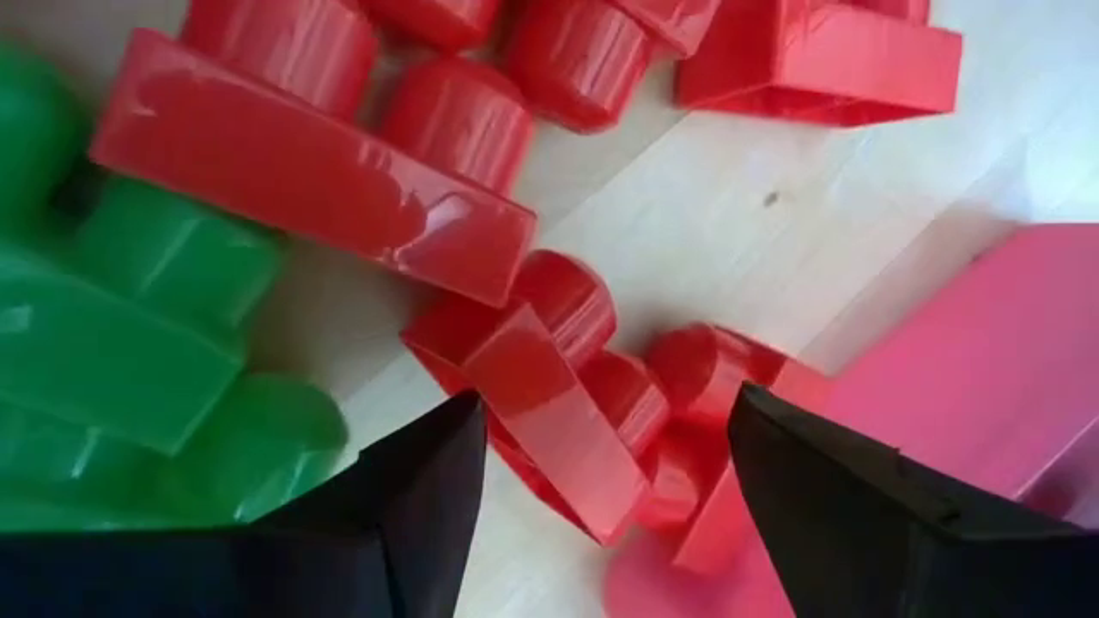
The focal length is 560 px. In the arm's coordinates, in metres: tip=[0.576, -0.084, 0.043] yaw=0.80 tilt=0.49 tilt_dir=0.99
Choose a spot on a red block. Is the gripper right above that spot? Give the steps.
Red block: pixel (550, 404)
Spot straight below the gripper: (584, 393)
Gap right in the picture ≈ -0.009 m
Gap up in the picture ≈ -0.001 m
Picture right, in the arm's axes = (cos(yaw), sin(yaw)) = (cos(0.80), sin(0.80)) = (0.697, 0.717)
Picture up, in the arm's axes = (-sin(yaw), cos(yaw)) = (-0.717, 0.697)
Move = gap right * picture right + gap up * picture up = -0.009 * (0.697, 0.717) + (-0.001) * (-0.717, 0.697) = (-0.006, -0.007) m
Target = tip + move = (0.576, -0.084) + (-0.006, -0.007) = (0.570, -0.091) m
Distance to move = sqrt((-0.006)^2 + (-0.007)^2) = 0.009 m
Lined up (within 0.02 m)? 0.009 < 0.02, so yes
